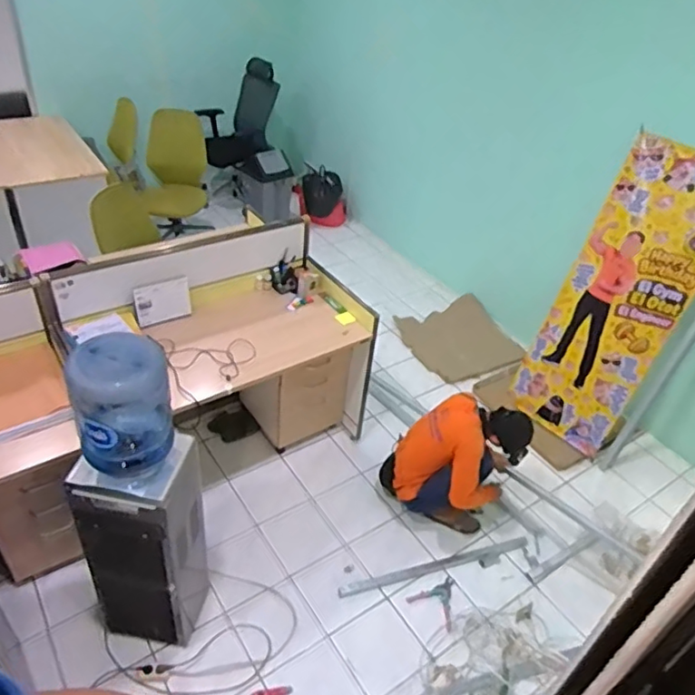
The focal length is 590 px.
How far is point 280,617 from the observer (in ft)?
8.08

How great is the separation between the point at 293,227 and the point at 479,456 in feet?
4.63

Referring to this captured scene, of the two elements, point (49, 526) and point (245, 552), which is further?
point (245, 552)

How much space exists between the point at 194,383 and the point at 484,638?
1.61 meters

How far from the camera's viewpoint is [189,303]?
2.72 meters

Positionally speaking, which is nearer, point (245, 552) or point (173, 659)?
point (173, 659)

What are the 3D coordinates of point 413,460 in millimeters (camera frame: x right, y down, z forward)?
(308, 529, 2746)

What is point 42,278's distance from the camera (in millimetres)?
2354

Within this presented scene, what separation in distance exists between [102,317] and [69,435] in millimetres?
624

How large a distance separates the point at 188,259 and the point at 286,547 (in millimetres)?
1402

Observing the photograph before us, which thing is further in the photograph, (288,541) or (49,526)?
(288,541)

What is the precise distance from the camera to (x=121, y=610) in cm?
218.3

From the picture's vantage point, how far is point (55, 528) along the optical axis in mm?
2352

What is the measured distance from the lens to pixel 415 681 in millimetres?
2302

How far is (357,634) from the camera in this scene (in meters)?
2.44

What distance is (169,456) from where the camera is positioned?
1819mm

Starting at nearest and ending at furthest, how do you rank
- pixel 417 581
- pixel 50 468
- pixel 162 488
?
pixel 162 488, pixel 50 468, pixel 417 581

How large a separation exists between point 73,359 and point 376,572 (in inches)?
66.73

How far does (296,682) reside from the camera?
2.27 m

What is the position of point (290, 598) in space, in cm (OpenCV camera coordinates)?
(-24.8, 109.5, 255.9)

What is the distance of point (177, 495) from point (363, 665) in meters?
1.10

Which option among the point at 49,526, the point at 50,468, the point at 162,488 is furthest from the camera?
the point at 49,526

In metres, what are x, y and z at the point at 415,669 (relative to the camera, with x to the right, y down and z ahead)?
(0.269, 1.279, 2.331)
